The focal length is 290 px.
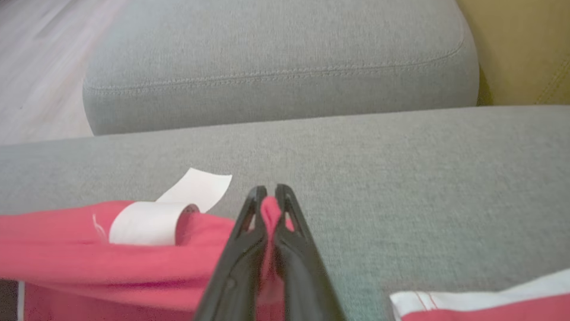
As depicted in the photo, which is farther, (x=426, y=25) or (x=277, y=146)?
(x=426, y=25)

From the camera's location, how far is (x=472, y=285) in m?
0.150

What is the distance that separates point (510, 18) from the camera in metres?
0.360

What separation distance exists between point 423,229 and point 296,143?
0.113 meters

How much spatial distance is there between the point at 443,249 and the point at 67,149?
13.25 inches

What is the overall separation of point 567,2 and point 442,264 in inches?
12.31

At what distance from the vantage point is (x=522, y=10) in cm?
34.2

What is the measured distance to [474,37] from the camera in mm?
427

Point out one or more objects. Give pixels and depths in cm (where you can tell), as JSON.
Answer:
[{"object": "white label", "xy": [172, 209]}, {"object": "garment", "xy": [36, 249]}, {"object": "yellow wall", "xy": [569, 12], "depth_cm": 29.0}]

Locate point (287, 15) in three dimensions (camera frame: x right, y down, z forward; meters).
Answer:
(0.003, -0.185, 0.380)

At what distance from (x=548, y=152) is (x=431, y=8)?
0.803 ft

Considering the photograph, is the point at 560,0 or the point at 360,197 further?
the point at 560,0

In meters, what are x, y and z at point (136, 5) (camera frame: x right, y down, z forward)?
(-0.247, -0.259, 0.476)

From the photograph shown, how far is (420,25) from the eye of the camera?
0.357 metres

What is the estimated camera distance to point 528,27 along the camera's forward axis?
13.27 inches

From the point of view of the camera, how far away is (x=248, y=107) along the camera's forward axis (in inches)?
14.52

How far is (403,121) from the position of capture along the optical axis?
257mm

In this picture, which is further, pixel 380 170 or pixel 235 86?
pixel 235 86
